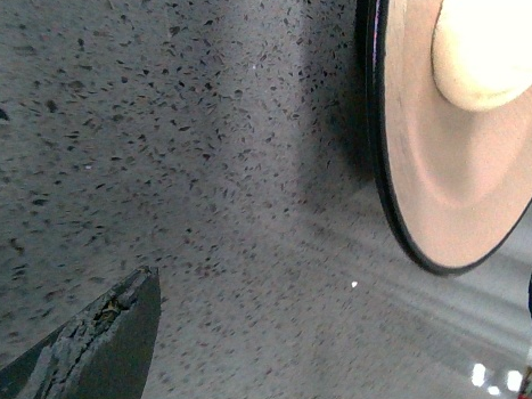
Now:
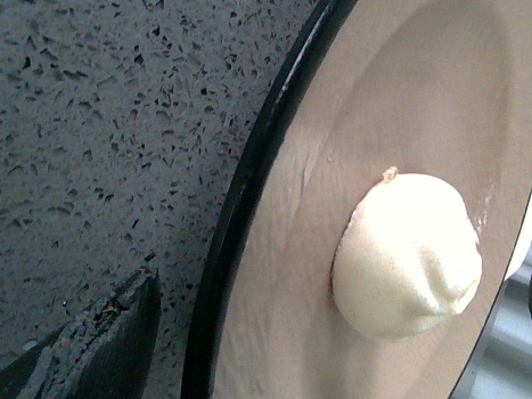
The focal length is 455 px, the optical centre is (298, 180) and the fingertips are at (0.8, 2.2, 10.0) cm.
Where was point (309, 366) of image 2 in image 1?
[422, 134]
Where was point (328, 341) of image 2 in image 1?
[434, 116]
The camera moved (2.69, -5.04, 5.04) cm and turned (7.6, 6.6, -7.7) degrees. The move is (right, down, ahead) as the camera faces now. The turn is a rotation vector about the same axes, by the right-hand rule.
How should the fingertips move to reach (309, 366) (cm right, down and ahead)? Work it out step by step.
Same point in image 1: (422, 134)
Lens distortion: small
With the camera's turn undone = (422, 134) rotated by (-7.6, -6.6, 7.7) degrees = (368, 208)
Parallax in y = 208 − 366 = -158 px
Pixels from centre = 208 − 180 = 28 px
Depth = (focal length × move down − pixels from centre × move ahead) ÷ parallax = (455 × (-5.04) − 28 × 5.04) ÷ (-158) = (-2293.2 − 141.12) ÷ (-158) = -2434.32 ÷ (-158) = 15.4 cm
Right of the camera = (x − centre x) × depth ÷ focal length = (309 − 298) × 15.4 ÷ 455 = 0.4 cm
Down from the camera = (y − centre y) × depth ÷ focal length = (366 − 180) × 15.4 ÷ 455 = 6.3 cm
From the fingertips = (right, down, depth) − fingertips = (0.4, 6.3, 15.4) − (0.8, 2.2, 10.0) = (-0.4, 4.1, 5.4) cm
Would closing now pinch that exact spot? no
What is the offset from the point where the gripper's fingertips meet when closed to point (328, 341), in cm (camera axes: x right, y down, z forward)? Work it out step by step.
Same point in image 1: (434, 116)
Lens distortion: small
With the camera's turn undone = (434, 116) rotated by (-7.6, -6.6, 7.7) degrees = (381, 192)
Parallax in y = 192 − 341 = -149 px
Pixels from centre = 192 − 180 = 12 px
Depth = (focal length × move down − pixels from centre × move ahead) ÷ parallax = (455 × (-5.04) − 12 × 5.04) ÷ (-149) = (-2293.2 − 60.48) ÷ (-149) = -2353.68 ÷ (-149) = 15.8 cm
Right of the camera = (x − centre x) × depth ÷ focal length = (328 − 298) × 15.8 ÷ 455 = 1.0 cm
Down from the camera = (y − centre y) × depth ÷ focal length = (341 − 180) × 15.8 ÷ 455 = 5.6 cm
From the fingertips = (right, down, depth) − fingertips = (1.0, 5.6, 15.8) − (0.8, 2.2, 10.0) = (0.2, 3.4, 5.8) cm
Would closing now pinch that exact spot? no
